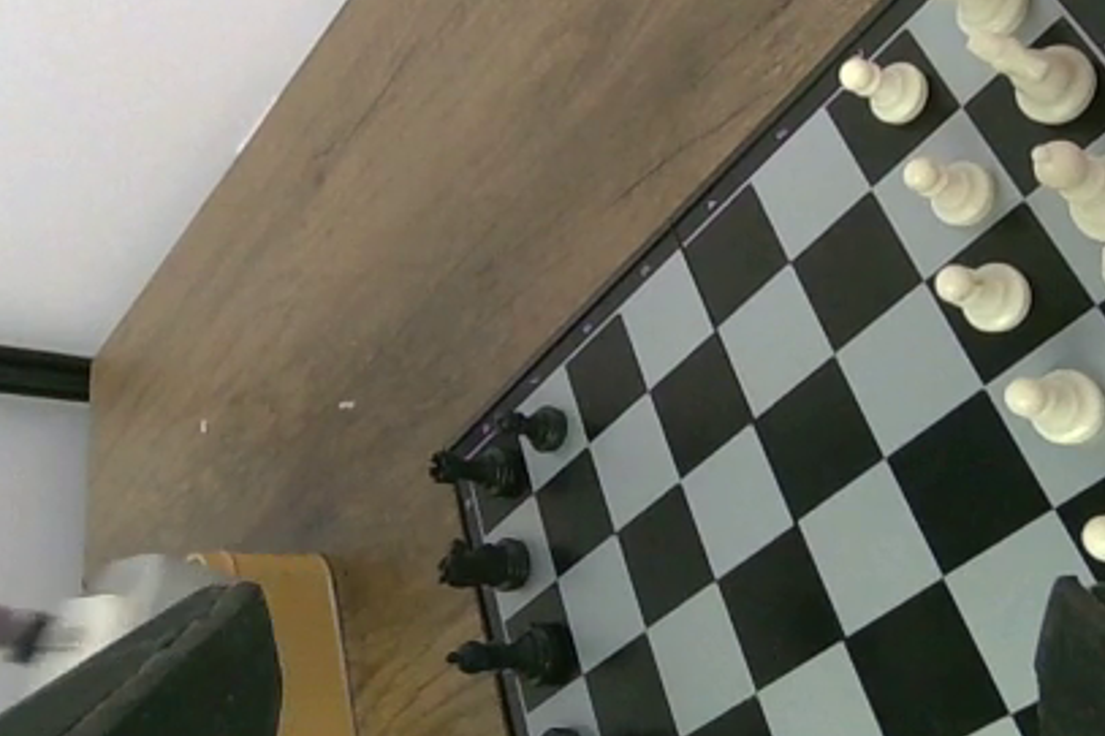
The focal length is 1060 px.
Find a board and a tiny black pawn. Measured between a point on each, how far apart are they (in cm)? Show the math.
Board: at (796, 530), depth ~ 27.6 cm
Tiny black pawn: at (495, 563), depth ~ 35.0 cm
Difference across the image ~ 9.3 cm
Depth difference = 35.0 - 27.6 = 7.4 cm
Distance = sqrt(difference across the image**2 + depth difference**2) = sqrt(9.3**2 + 7.4**2) = 11.9 cm
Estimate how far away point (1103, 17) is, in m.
0.240
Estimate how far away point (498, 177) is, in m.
0.449
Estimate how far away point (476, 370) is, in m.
0.432
